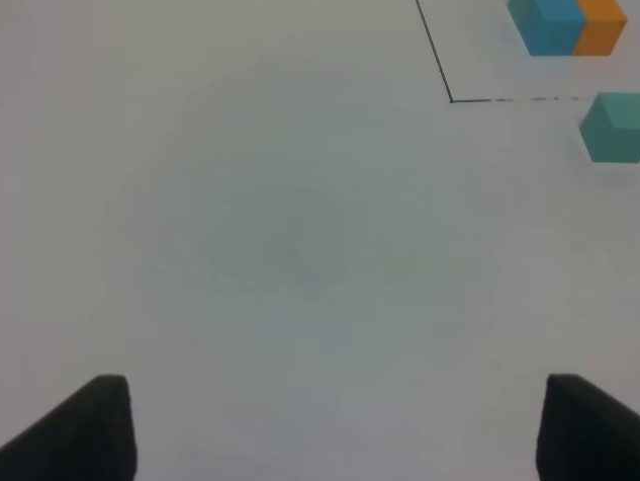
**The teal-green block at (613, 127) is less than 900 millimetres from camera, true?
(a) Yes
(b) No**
(a)

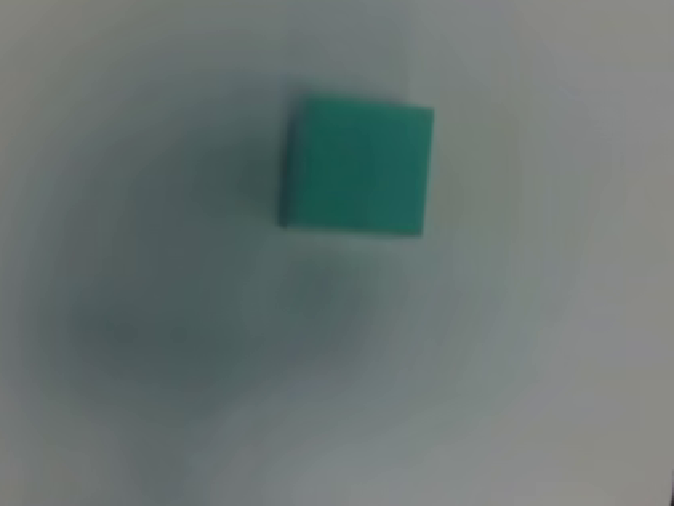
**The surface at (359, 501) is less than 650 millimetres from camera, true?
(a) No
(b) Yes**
(b)

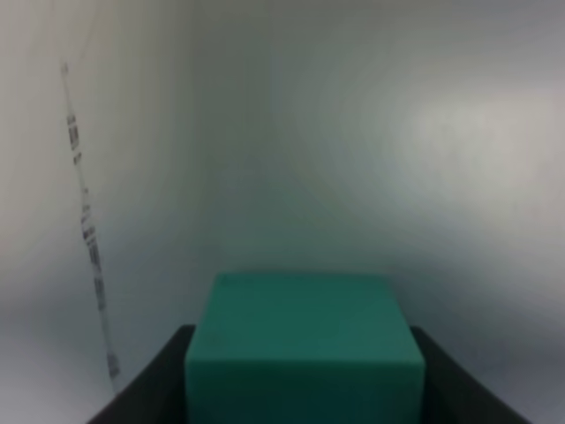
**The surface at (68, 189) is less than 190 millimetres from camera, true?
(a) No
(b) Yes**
(b)

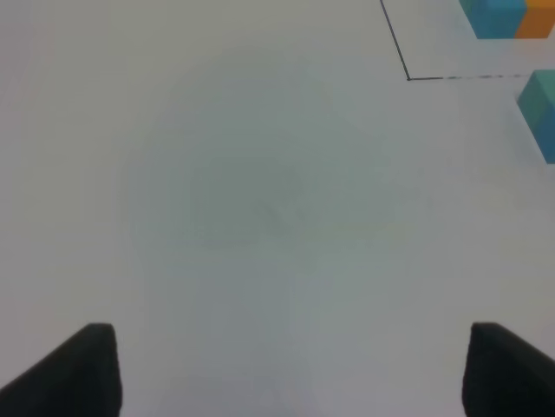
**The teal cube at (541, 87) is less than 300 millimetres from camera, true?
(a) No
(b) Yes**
(a)

